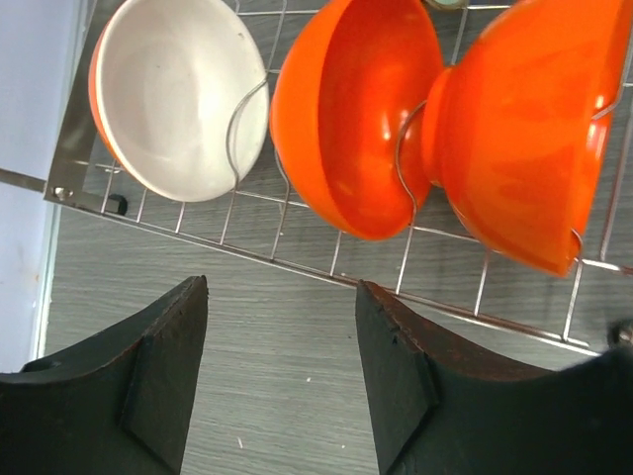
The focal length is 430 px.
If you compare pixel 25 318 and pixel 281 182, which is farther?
pixel 25 318

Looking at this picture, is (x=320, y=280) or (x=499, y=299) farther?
(x=320, y=280)

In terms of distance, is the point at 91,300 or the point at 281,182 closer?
the point at 281,182

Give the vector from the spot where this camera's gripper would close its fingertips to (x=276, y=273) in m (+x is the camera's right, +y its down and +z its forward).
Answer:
(-0.016, 0.007, 0.156)

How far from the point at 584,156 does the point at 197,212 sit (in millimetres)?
274

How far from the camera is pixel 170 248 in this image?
344 mm

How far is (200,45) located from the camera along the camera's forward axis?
0.870 ft

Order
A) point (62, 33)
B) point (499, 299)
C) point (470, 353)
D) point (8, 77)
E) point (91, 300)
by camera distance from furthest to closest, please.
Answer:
1. point (62, 33)
2. point (8, 77)
3. point (91, 300)
4. point (499, 299)
5. point (470, 353)

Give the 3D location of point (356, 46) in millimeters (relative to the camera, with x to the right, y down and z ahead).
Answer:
(18, -87, 195)

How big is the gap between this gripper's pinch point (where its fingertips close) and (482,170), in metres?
0.08

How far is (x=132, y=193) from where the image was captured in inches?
14.55

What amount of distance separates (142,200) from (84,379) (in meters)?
0.33

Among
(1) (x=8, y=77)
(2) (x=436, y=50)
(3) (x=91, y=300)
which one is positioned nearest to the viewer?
(2) (x=436, y=50)

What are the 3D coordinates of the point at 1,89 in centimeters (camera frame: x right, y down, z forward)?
(-33.6, -15.8, 42.9)

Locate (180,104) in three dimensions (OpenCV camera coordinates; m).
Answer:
(-0.091, -0.089, 0.278)

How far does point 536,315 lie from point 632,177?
8.8cm

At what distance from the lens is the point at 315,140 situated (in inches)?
6.36

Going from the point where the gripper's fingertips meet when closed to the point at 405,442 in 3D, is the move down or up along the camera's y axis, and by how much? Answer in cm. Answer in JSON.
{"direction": "down", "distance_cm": 2.4}

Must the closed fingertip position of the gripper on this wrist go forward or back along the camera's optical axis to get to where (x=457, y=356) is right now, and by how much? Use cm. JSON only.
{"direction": "back", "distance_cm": 6.8}

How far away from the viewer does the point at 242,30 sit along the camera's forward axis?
0.26 metres

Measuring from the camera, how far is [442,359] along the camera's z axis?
7.8cm

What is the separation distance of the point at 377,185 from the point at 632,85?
151 mm

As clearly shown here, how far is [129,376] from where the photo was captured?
0.07 metres

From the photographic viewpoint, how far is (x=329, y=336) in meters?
0.28

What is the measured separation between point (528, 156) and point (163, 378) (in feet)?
0.41

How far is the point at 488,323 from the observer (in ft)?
0.82

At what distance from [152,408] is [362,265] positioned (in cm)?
20.6
